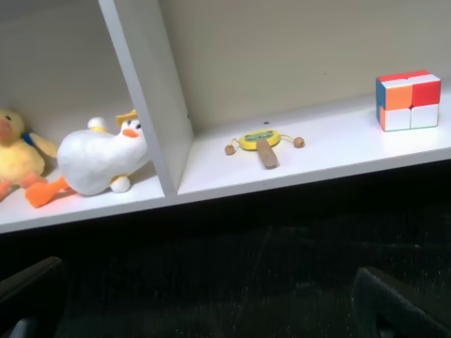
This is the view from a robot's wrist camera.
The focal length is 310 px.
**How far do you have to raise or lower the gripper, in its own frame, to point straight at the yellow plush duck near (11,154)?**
Down: 0.103 m.

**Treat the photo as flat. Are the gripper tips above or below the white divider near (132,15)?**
Below.

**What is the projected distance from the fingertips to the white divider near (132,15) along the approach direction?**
0.250 m.

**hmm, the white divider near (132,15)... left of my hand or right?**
Left.

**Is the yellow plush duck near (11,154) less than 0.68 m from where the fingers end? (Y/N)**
Y.

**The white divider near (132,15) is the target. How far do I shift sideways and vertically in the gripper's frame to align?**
Left: 0.081 m, up: 0.067 m.

